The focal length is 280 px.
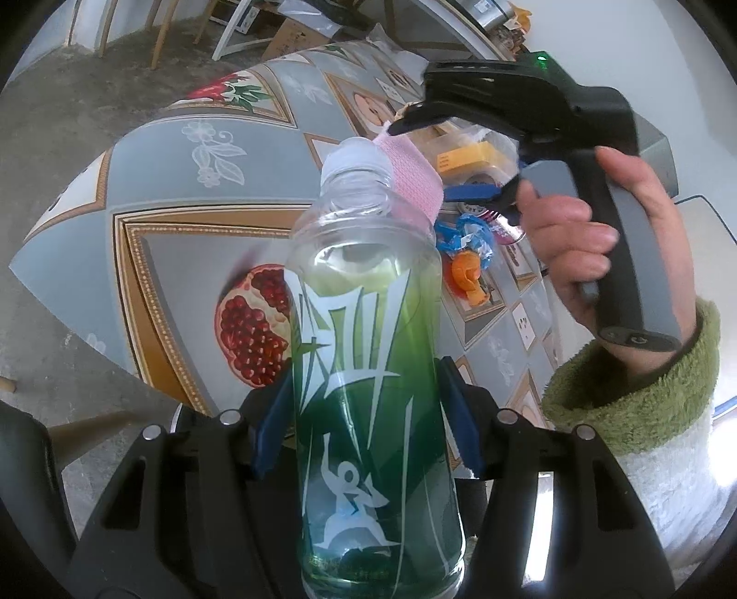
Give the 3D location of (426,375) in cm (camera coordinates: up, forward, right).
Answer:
(-2.7, 8.8, 1.8)

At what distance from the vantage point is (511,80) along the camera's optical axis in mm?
108

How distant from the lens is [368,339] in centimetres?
8.2

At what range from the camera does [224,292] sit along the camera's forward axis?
120mm

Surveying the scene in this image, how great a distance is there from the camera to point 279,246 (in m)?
0.15

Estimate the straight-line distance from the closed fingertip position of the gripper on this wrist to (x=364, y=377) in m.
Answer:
0.05

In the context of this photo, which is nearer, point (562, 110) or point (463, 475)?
point (562, 110)

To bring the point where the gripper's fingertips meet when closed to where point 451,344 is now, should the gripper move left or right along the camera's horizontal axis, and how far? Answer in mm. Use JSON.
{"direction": "right", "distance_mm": 67}

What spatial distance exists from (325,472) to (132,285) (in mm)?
107

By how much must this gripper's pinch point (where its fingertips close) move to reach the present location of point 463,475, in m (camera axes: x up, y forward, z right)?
(-0.107, 0.048, 0.073)

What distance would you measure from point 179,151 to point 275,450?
0.16 m

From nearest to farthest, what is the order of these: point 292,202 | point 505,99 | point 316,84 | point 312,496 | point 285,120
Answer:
1. point 312,496
2. point 505,99
3. point 292,202
4. point 285,120
5. point 316,84

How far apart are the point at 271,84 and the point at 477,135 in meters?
0.23

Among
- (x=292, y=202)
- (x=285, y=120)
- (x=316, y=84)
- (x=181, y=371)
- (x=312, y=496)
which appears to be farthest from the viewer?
(x=316, y=84)

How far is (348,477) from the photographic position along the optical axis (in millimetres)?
69

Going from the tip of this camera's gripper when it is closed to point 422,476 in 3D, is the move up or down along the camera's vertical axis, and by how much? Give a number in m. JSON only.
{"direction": "down", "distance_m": 0.021}

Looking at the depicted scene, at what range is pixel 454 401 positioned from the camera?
86mm

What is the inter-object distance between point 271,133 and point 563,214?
195 millimetres

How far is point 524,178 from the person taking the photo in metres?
0.14

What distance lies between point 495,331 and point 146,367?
0.990 ft

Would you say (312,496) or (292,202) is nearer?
(312,496)

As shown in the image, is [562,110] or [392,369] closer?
[392,369]

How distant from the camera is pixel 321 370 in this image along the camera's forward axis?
82mm

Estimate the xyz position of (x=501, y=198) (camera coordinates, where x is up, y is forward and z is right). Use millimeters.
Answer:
(82, 219, 115)

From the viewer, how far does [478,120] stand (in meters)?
0.15

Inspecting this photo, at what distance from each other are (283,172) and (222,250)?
75 millimetres

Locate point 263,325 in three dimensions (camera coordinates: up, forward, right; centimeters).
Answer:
(-1.6, 12.7, -5.0)
